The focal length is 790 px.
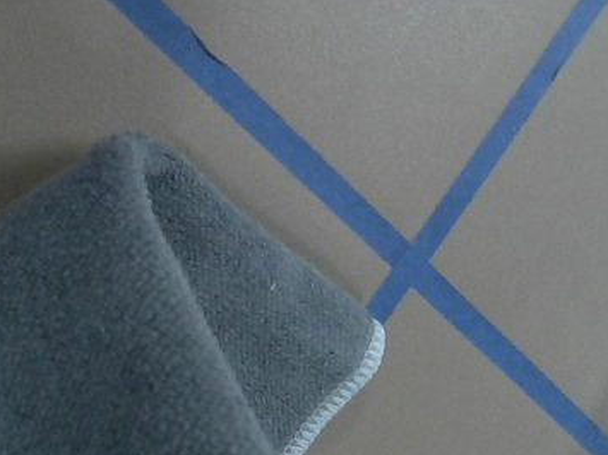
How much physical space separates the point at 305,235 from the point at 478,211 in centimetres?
6.6

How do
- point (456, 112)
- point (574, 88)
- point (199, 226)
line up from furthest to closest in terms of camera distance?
1. point (574, 88)
2. point (456, 112)
3. point (199, 226)

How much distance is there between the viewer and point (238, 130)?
230 millimetres

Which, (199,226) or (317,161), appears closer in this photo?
(199,226)

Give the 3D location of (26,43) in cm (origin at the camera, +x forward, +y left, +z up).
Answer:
(19.9, 7.0, 4.6)

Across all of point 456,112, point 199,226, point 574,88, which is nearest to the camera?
point 199,226

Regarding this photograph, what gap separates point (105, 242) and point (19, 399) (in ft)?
0.136

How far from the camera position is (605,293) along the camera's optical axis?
0.311 m

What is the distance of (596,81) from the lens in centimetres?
29.1

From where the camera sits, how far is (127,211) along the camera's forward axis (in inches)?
7.55

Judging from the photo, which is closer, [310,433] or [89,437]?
[89,437]

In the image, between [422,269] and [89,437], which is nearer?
[89,437]

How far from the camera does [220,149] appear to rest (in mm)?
228

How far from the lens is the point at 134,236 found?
0.189 metres

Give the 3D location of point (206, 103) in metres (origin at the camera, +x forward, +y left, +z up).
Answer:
(0.224, 0.028, 0.035)

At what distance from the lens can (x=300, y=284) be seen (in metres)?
0.235

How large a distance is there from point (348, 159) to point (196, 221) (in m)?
0.056

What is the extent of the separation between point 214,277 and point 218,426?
0.058m

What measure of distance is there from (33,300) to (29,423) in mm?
29

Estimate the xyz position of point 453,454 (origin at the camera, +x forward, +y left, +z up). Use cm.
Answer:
(28.7, -5.4, -8.2)

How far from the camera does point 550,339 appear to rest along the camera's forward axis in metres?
0.301

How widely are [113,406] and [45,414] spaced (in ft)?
0.052

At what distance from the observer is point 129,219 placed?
0.627 ft
